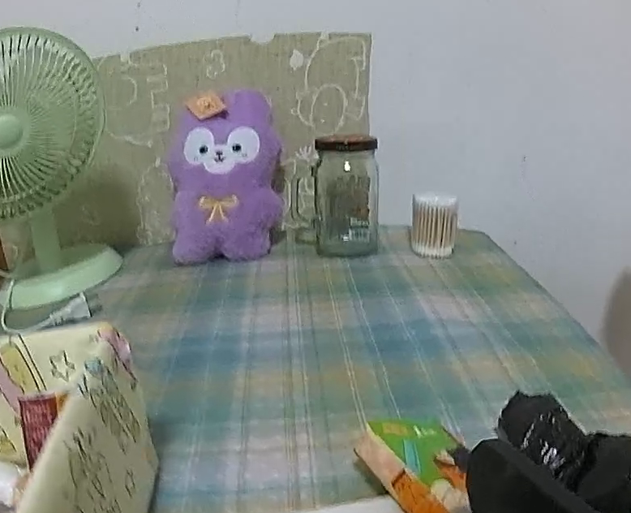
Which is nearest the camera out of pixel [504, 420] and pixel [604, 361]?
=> pixel [504, 420]
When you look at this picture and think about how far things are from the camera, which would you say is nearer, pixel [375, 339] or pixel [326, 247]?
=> pixel [375, 339]
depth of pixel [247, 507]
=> 9.5 inches
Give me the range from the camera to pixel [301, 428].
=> 11.9 inches
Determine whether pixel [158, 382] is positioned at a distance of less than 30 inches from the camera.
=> yes
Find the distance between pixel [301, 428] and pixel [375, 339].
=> 5.0 inches
